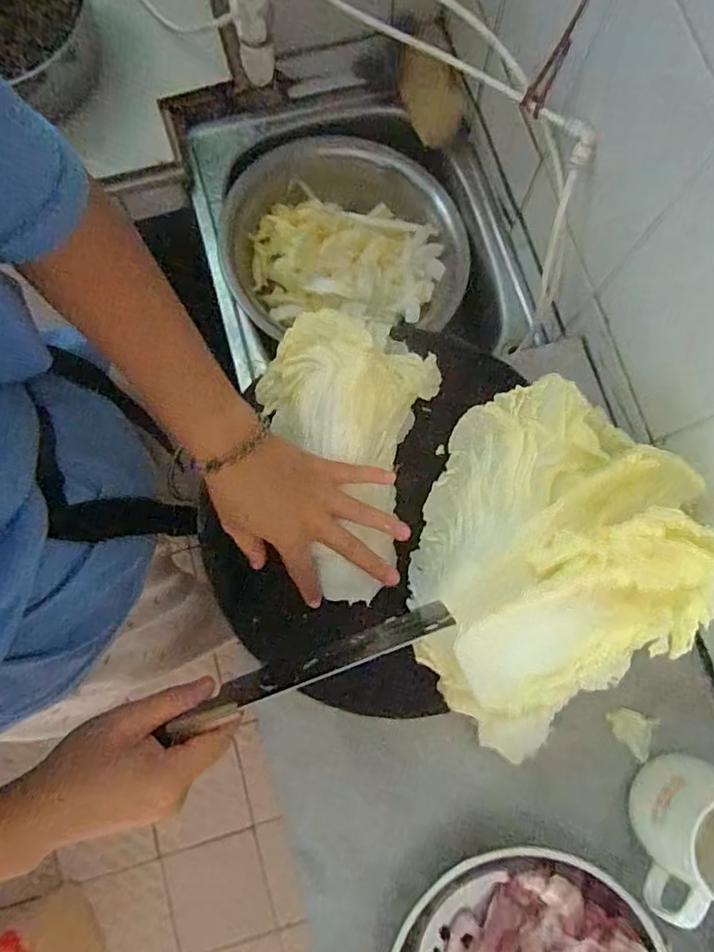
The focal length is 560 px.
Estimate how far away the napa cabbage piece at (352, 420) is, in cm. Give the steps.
Edges: (388, 327), (322, 595)
Real size ≈ 22.3 cm
Size in the image = sqrt((388 - 322)^2 + (595 - 327)^2) = 276 px
Distance = focal length * real size / size in the image = 560 * 22.3 / 276 = 45.2 cm
